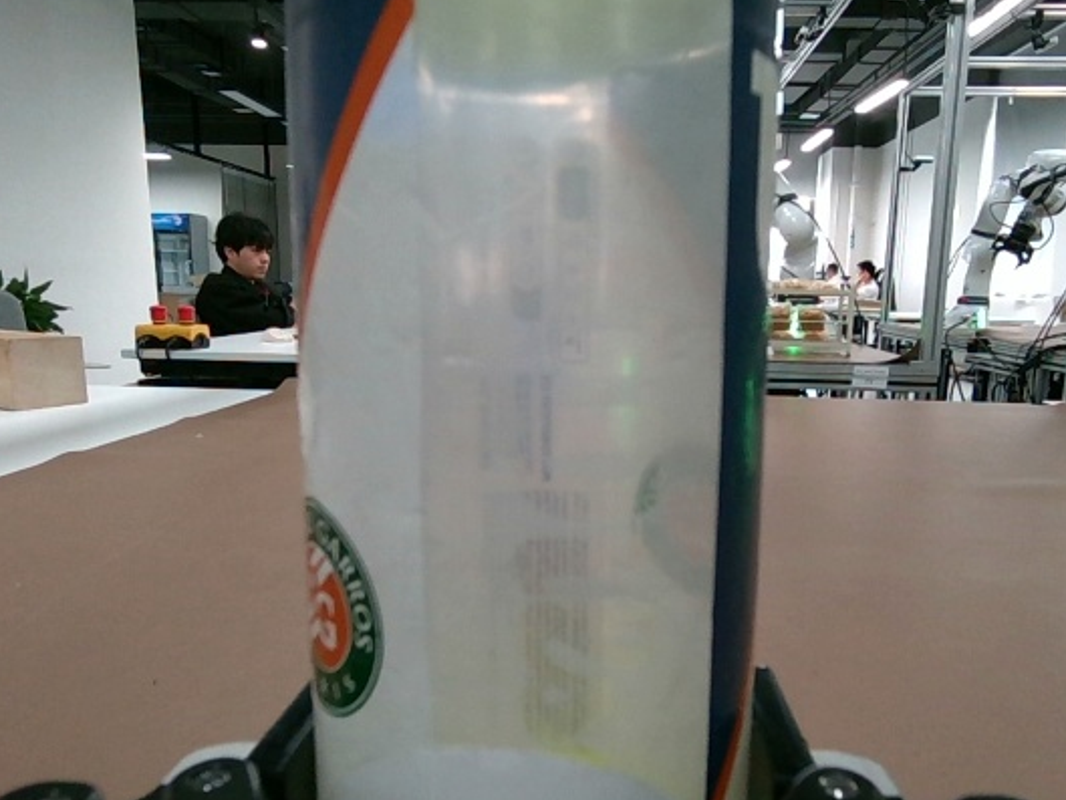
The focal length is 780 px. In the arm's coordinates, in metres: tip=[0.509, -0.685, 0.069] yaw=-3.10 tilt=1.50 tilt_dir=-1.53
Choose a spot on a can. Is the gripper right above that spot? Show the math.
Can: pixel (535, 115)
Where the gripper would land: below the picture
Error right in the picture ~ 0.002 m
Error up in the picture ~ -0.059 m, ignoring height (the point only appears above the landing spot because of the viewpoint)
Picture right, in the arm's axes = (cos(yaw), sin(yaw)) = (cos(-3.10), sin(-3.10)) = (-0.999, -0.042)
Picture up, in the arm's axes = (-sin(yaw), cos(yaw)) = (0.042, -0.999)
Move = error right * picture right + error up * picture up = 0.002 * (-0.999, -0.042) + (-0.059) * (0.042, -0.999) = (-0.004, 0.059) m
Target = tip + move = (0.509, -0.685) + (-0.004, 0.059) = (0.505, -0.626) m
Distance to move = sqrt((-0.004)**2 + 0.059**2) = 0.059 m
Lined up (within 0.02 m)? 0.059 >= 0.02, so no
